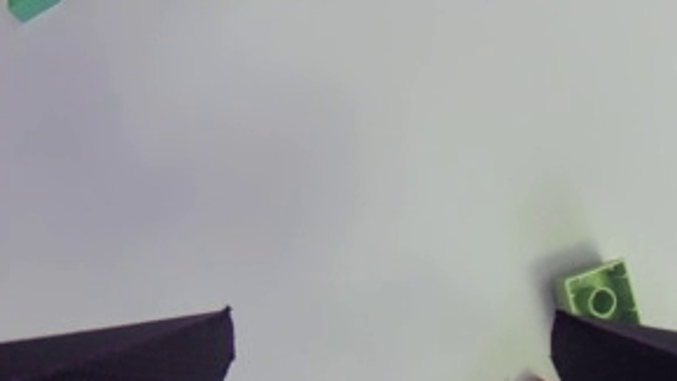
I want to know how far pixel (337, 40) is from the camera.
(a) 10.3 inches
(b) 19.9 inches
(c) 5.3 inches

(a) 10.3 inches

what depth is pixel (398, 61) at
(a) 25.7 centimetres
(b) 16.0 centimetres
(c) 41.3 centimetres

(a) 25.7 centimetres

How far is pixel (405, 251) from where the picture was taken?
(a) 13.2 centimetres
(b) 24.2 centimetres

(b) 24.2 centimetres

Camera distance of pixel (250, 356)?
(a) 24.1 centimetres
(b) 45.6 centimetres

(a) 24.1 centimetres

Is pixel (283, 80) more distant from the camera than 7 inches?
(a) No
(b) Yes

(b) Yes

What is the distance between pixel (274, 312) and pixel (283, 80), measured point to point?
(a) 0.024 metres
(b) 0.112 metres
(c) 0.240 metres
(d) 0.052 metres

(b) 0.112 metres

